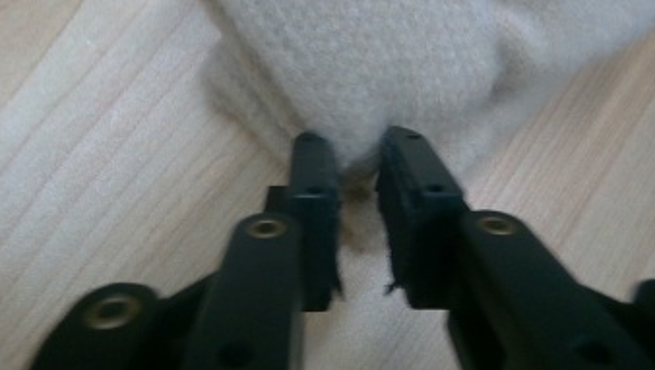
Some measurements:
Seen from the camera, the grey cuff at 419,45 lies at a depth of 96 mm.
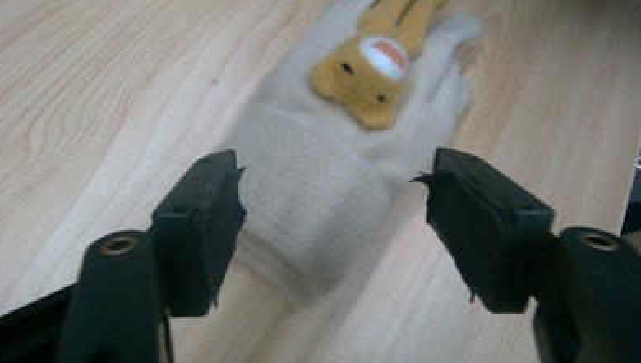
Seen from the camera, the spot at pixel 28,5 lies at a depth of 194 mm.
